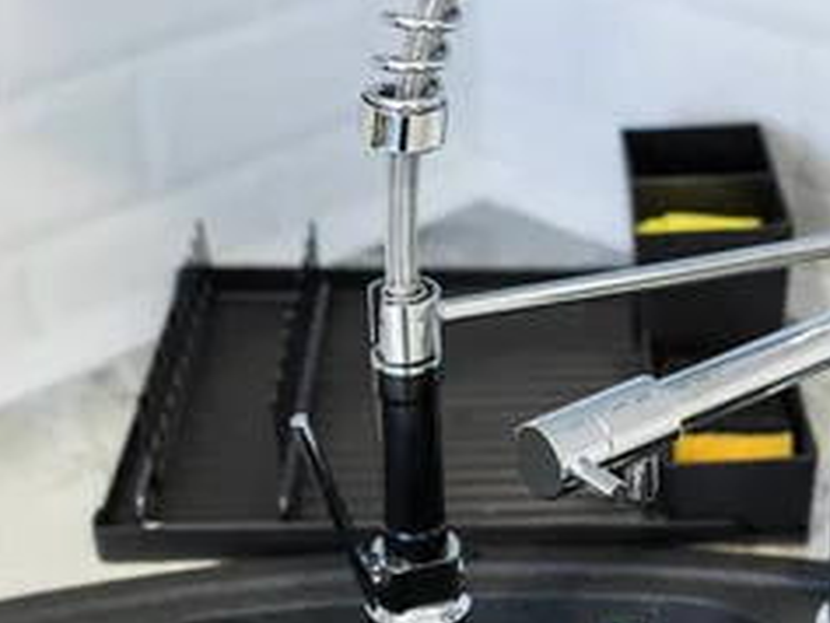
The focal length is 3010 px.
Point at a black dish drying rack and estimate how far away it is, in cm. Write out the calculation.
Pixel: (320, 369)
Edges: (138, 411), (810, 446)
Span in the image = √((810 - 138)² + (446 - 411)²) = 673 px
Real span ≈ 36.8 cm
Depth = focal length · real span / span in the image = 3010 · 36.8 / 673 = 164.6 cm
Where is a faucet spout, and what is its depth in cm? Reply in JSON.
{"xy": [744, 372], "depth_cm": 134.8}
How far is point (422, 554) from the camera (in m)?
1.37
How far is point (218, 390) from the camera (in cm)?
166.8
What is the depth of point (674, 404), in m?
1.31
